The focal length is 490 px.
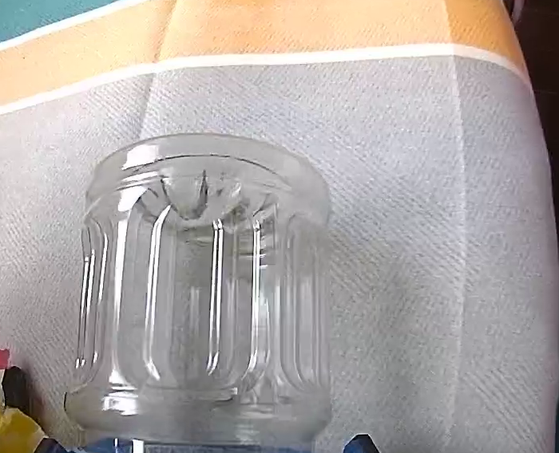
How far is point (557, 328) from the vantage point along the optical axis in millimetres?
134

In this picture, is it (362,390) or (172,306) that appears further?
(362,390)

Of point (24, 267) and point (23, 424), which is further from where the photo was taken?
point (24, 267)

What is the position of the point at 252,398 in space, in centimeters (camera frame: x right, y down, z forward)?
(-0.5, 3.3, 9.1)

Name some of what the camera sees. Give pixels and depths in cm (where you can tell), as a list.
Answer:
- striped tablecloth (375, 88): 16.8 cm
- empty clear plastic bottle (200, 399)

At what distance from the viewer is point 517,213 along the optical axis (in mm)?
142

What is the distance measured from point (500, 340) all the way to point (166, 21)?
0.185 meters

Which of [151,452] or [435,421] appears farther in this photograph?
[435,421]

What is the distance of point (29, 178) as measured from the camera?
0.631 feet

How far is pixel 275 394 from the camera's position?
0.304 ft

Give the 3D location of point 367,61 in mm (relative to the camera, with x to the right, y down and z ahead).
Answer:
(33, -62, 173)

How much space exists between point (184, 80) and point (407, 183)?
0.314ft

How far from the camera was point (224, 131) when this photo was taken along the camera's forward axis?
17.4cm

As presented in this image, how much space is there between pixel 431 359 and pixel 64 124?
0.173 m

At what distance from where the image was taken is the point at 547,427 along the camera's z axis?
12.1cm

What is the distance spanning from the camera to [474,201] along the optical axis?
145 millimetres

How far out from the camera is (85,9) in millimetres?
228

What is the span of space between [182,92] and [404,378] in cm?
13.2
